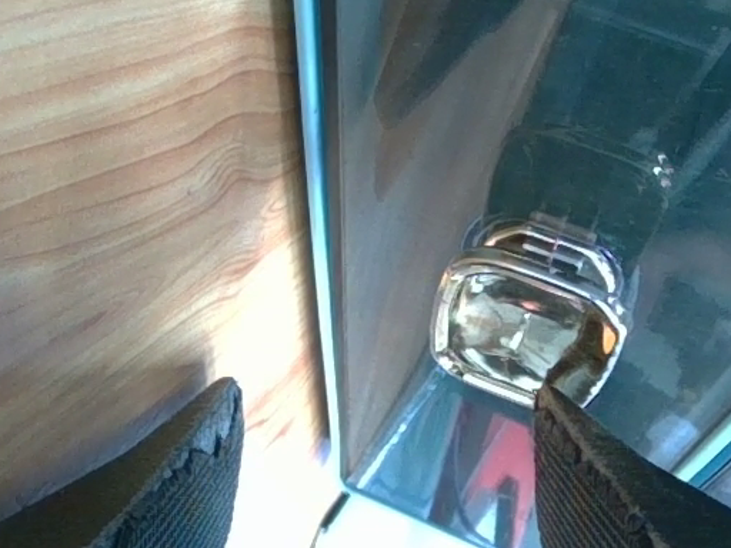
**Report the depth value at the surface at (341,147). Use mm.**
145 millimeters

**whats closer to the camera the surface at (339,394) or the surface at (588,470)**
the surface at (588,470)

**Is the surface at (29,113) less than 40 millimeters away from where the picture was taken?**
no

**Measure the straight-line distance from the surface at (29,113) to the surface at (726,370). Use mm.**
112 millimeters

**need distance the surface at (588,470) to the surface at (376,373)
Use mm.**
113 millimeters

